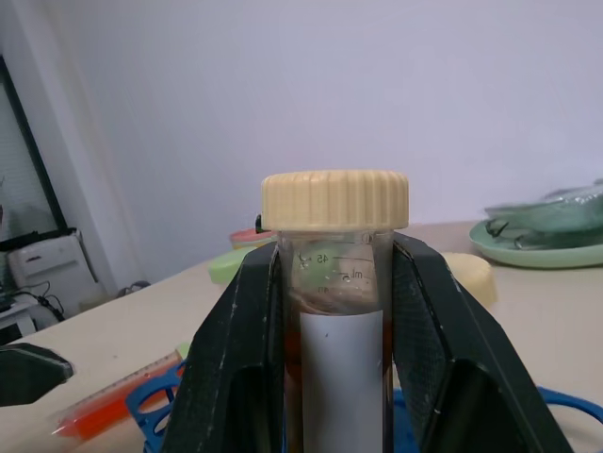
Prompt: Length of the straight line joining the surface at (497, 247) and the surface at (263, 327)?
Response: About 42.0 cm.

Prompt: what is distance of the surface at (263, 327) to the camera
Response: About 6.3 cm.

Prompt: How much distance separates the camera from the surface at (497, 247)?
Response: About 41.3 cm.

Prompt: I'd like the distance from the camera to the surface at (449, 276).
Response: About 7.2 cm.

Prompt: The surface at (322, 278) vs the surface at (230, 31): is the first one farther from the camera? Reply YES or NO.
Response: NO.

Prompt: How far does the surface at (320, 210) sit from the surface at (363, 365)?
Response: About 3.4 cm.

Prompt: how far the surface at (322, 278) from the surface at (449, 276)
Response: About 2.5 cm.

